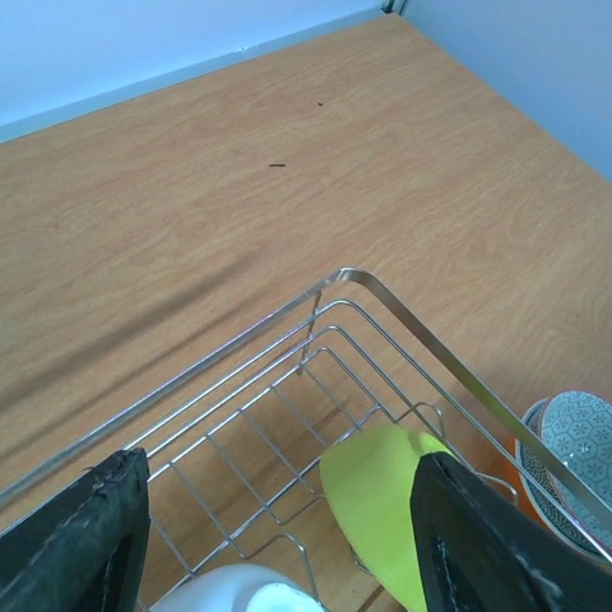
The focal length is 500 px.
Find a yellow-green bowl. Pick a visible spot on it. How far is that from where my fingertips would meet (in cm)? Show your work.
Where the fingertips would meet: at (281, 478), depth ≈ 9.5 cm
Yellow-green bowl: at (367, 471), depth ≈ 26.0 cm
Forward = object depth - fingertip depth = 26.0 - 9.5 = 16.5 cm
Right of the fingertips ≈ 4.6 cm
Down from the fingertips ≈ 5.4 cm
Distance = √(forward² + right² + down²) = √(16.5² + 4.6² + 5.4²) = 18.0 cm
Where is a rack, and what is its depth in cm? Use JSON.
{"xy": [235, 434], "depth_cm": 37.5}
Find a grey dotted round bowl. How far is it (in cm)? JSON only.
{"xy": [592, 436], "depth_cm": 39.1}
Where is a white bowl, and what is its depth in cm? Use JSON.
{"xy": [244, 587], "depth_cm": 22.1}
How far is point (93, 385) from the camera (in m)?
0.37
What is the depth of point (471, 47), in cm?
72.4
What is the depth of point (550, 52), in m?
0.65
